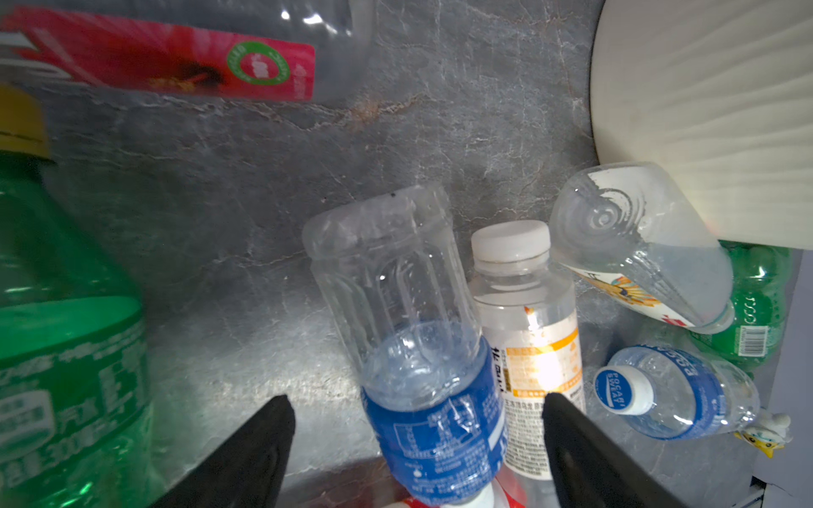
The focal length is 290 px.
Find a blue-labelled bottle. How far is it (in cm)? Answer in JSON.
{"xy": [379, 246], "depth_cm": 9.5}
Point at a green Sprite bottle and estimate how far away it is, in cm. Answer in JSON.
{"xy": [74, 383], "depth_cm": 7.5}
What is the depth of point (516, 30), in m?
0.178
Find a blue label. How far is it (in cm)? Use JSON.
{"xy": [444, 443], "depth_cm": 11.0}
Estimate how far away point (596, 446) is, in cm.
6.9
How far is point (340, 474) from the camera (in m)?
0.162
